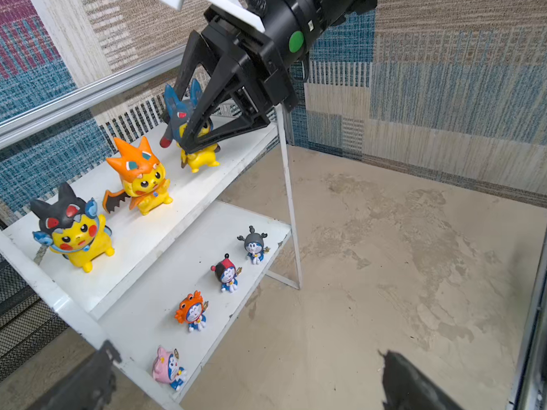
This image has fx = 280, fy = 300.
distance, fingertips to the orange toy at (x=191, y=310) - 26.4 centimetres.
